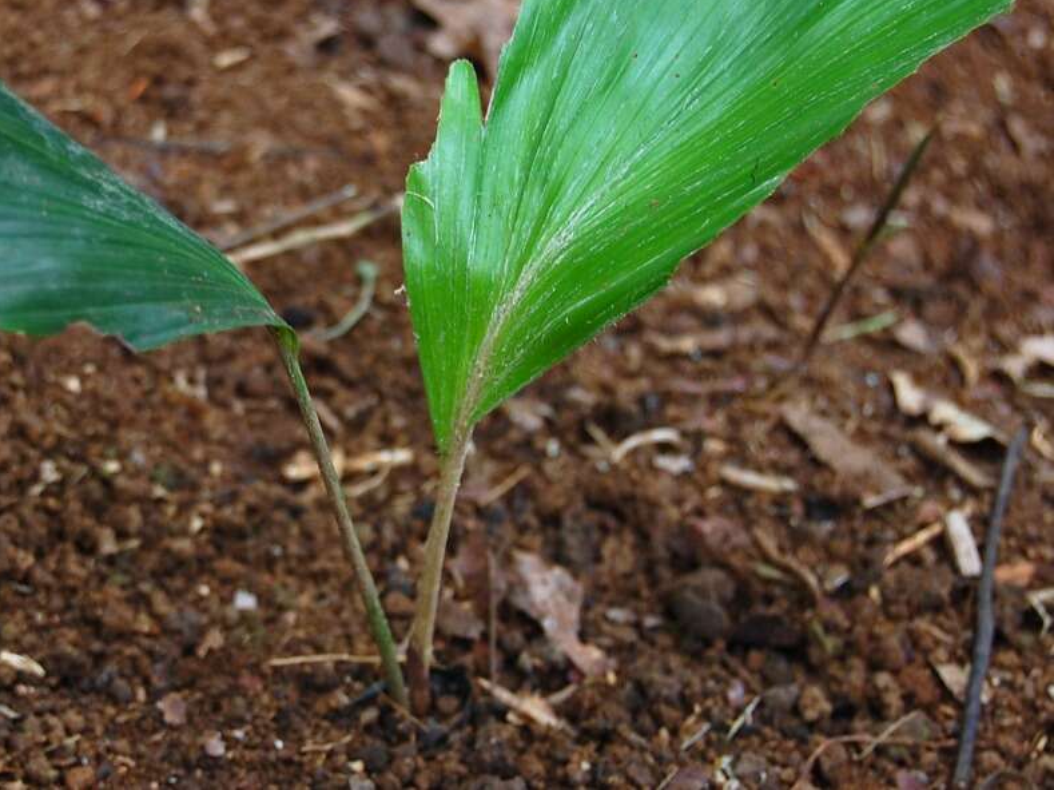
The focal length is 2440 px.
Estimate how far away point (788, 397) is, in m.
0.50
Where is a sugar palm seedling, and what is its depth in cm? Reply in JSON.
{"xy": [497, 189], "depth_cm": 38.6}
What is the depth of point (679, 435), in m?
0.49
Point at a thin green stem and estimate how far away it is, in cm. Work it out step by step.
Position in the image: (345, 520)
Edge pixels: (283, 333), (406, 707)
Size in the image = √((406 - 283)² + (707 - 333)²) = 394 px
Real size ≈ 6.3 cm
Depth = focal length · real size / size in the image = 2440 · 6.3 / 394 = 39.0 cm
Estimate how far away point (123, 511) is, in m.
0.44
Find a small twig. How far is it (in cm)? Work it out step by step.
Position in the image: (866, 245)
Edge pixels: (799, 360), (930, 130)
Size in the image = √((930 - 799)² + (360 - 130)²) = 265 px
Real size ≈ 5.0 cm
Depth = focal length · real size / size in the image = 2440 · 5.0 / 265 = 46.0 cm
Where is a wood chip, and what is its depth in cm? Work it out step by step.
Position in the image: (840, 451)
Edge pixels: (782, 408), (899, 488)
Size in the image = √((899 - 782)² + (488 - 408)²) = 142 px
Real size ≈ 2.8 cm
Depth = focal length · real size / size in the image = 2440 · 2.8 / 142 = 48.1 cm
